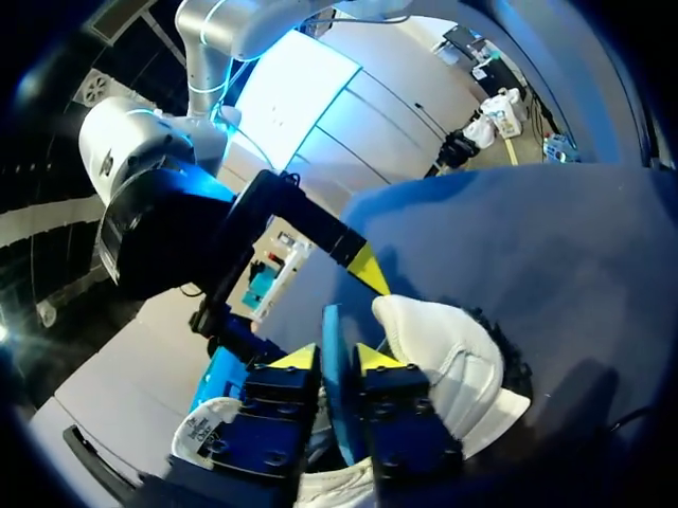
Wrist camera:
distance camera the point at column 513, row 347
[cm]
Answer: 12.2 cm.
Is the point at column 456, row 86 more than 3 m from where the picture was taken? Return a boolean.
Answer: False
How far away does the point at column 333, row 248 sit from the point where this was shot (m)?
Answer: 0.131 m.
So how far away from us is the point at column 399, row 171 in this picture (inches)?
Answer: 80.0 in.
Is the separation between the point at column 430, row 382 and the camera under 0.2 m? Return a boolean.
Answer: True
